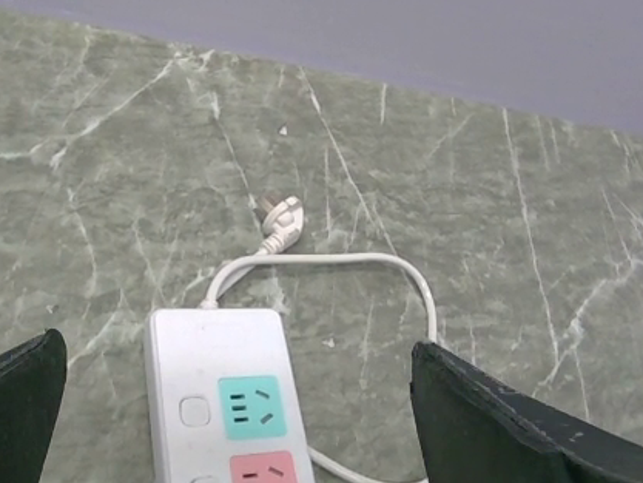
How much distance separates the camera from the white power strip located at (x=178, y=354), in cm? 31.4 cm
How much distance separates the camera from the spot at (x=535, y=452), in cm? 8.3 cm
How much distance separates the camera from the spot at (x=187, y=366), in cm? 31.2 cm
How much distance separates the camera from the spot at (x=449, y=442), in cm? 11.9 cm
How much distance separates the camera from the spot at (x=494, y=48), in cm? 62.2 cm
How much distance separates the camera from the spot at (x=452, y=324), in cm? 46.2 cm
